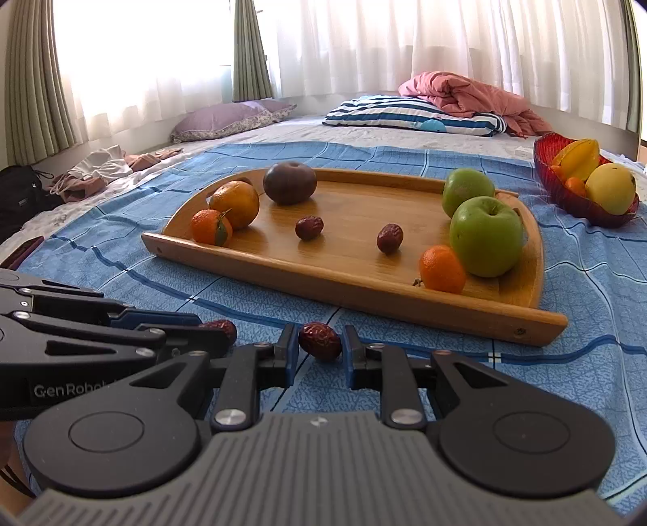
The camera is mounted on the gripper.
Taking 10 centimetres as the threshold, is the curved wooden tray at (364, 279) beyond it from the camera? Yes.
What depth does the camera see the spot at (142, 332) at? Approx. 11.1 centimetres.
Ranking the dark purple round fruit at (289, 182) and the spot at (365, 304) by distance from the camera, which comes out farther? The dark purple round fruit at (289, 182).
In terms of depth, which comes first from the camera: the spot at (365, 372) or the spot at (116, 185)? The spot at (365, 372).
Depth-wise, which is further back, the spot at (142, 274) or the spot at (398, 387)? The spot at (142, 274).
